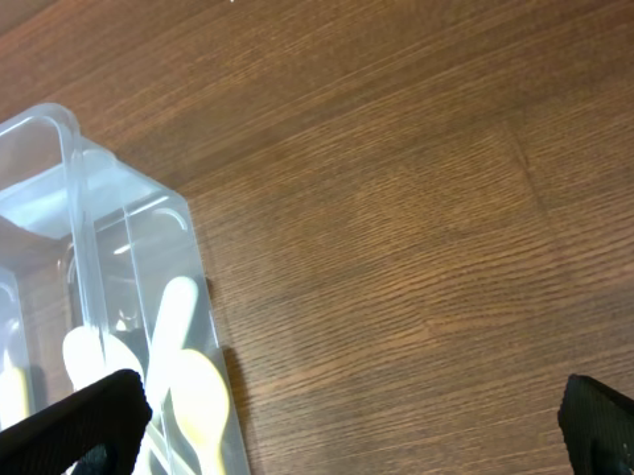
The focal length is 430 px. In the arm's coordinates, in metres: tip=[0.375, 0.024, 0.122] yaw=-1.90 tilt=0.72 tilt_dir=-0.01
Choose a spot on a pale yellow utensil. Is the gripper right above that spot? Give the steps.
Pale yellow utensil: pixel (196, 383)
Going straight down, the gripper lands at: (422, 365)
Error right in the picture ≈ -0.123 m
Error up in the picture ≈ -0.011 m
Picture right, in the arm's axes = (cos(yaw), sin(yaw)) = (cos(-1.90), sin(-1.90)) = (-0.323, -0.946)
Picture up, in the arm's axes = (-sin(yaw), cos(yaw)) = (0.946, -0.323)
Move = error right · picture right + error up · picture up = -0.123 · (-0.323, -0.946) + (-0.011) · (0.946, -0.323) = (0.029, 0.120) m
Goal = tip + move = (0.375, 0.024) + (0.029, 0.120) = (0.404, 0.144) m
Distance to move = √(0.029² + 0.120²) = 0.123 m
Lined up (within 0.02 m)? 0.123 ≥ 0.02, so no
